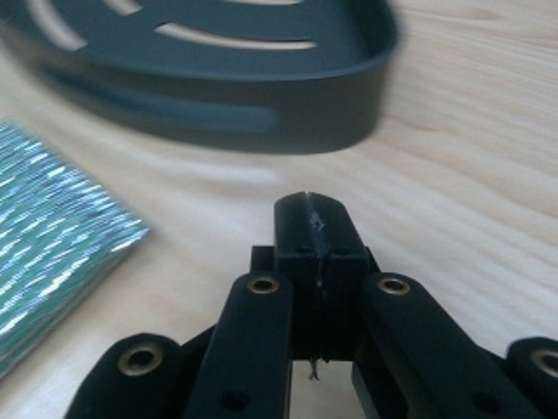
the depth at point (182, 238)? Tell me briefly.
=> Somewhere near 14.3cm.
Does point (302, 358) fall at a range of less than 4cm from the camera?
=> No
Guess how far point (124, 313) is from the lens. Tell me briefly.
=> Somewhere near 12.9cm.
